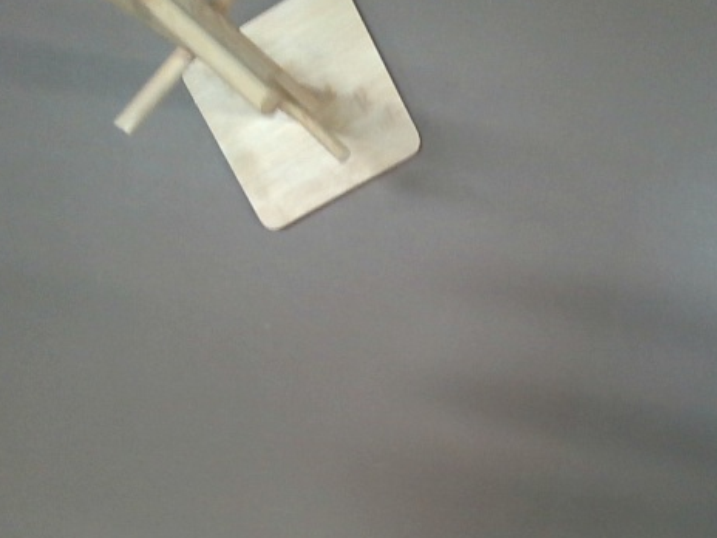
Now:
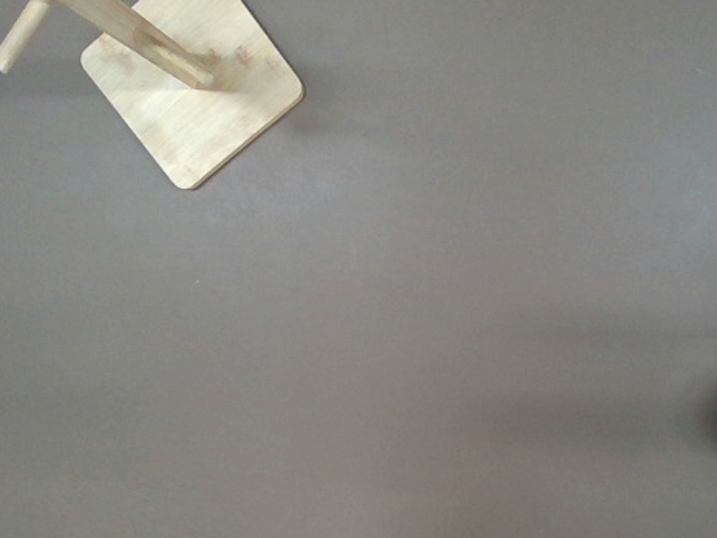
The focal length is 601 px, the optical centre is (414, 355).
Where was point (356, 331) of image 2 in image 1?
[427, 406]
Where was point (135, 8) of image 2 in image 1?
[247, 29]
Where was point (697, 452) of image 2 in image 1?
out of view
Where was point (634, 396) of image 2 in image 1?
[705, 521]
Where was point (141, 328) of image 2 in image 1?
[199, 363]
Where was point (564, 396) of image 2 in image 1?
[633, 508]
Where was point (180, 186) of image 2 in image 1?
[266, 224]
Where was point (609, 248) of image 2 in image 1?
[713, 367]
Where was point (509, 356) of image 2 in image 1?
[583, 459]
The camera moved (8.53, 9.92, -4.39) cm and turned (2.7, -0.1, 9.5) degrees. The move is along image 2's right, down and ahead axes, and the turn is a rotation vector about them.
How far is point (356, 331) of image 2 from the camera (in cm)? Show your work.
In image 1: (427, 406)
Lens distortion: small
With the camera's turn undone = (427, 406) rotated by (-2.7, 0.1, -9.5) degrees = (439, 432)
Parallax in y = 432 - 331 = 101 px
Pixels from centre = 432 - 355 = 77 px
Depth = (focal length · move down - pixels from centre · move ahead) / parallax = (601 · 9.92 - 77 · (-4.39)) / 101 = (5961.92 - (-338.03)) / 101 = 6299.95 / 101 = 62.4 cm
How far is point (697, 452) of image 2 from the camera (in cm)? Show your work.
In image 1: out of view, so can't triangulate
Depth ≈ 63.5 cm
